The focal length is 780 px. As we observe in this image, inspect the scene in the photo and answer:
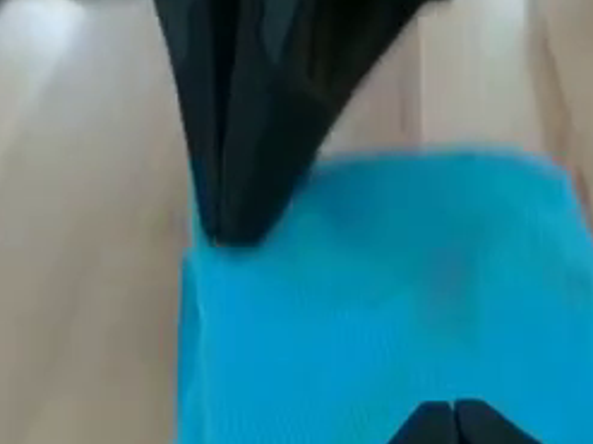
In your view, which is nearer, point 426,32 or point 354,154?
point 354,154

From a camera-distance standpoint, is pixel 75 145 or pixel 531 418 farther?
pixel 75 145

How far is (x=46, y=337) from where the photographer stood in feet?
0.680

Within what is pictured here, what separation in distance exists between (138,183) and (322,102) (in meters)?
0.096

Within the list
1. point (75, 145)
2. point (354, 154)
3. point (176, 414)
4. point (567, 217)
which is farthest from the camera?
point (75, 145)

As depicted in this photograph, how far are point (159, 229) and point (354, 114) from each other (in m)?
0.076

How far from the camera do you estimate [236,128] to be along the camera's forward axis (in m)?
0.166

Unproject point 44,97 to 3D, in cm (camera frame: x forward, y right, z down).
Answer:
(29.8, -9.0, -4.4)

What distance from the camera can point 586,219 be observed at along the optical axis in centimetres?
20.9

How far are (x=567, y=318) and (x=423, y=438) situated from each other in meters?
0.102

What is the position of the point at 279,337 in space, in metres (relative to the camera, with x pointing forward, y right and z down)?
(0.180, -0.003, 0.027)

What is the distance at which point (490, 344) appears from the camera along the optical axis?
17.4 centimetres

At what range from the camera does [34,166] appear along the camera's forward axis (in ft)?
0.873

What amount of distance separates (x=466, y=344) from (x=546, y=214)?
50mm

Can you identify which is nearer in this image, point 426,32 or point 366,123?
point 366,123

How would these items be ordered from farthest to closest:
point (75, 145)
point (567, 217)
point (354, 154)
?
1. point (75, 145)
2. point (354, 154)
3. point (567, 217)

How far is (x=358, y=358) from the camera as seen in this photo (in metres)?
0.174

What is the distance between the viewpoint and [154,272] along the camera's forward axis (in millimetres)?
220

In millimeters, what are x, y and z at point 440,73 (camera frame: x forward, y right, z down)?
(273, 51, -51)

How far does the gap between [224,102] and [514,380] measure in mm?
86

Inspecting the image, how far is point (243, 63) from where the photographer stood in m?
0.166

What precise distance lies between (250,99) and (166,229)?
7.8cm

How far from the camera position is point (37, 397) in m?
0.193
